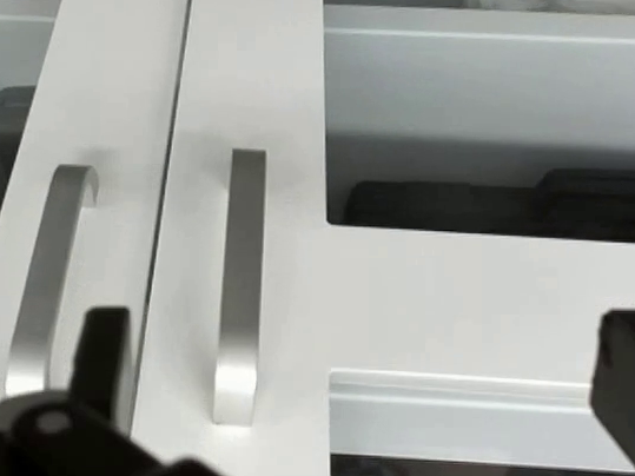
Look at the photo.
> The spot at pixel (573, 374) from the spot at pixel (445, 174), distance?
[A] 18.5cm [B] 30.6cm
B
> How much farther into the scene does the spot at pixel (149, 121) lie than the spot at pixel (573, 374)?
[A] 6.1cm [B] 1.3cm [C] 2.9cm
A
> Give an estimate of the distance between the spot at pixel (444, 103) and the spot at pixel (35, 196).
[A] 61.8cm [B] 29.7cm [C] 89.2cm [D] 42.8cm
B
> Tell me how far it is between the spot at pixel (567, 198) and the spot at pixel (149, 121).
[A] 31.6cm [B] 14.6cm [C] 6.7cm [D] 68.5cm
A
> Find the depth of the spot at pixel (567, 198).
[A] 123.8cm [B] 27.8cm [C] 58.7cm
C
> Of the spot at pixel (526, 281) and the spot at pixel (444, 103), which is a longer way from the camera?
[A] the spot at pixel (444, 103) [B] the spot at pixel (526, 281)
A
> Which is more close to camera, the spot at pixel (445, 174) or the spot at pixel (35, 196)?
[A] the spot at pixel (445, 174) [B] the spot at pixel (35, 196)
B
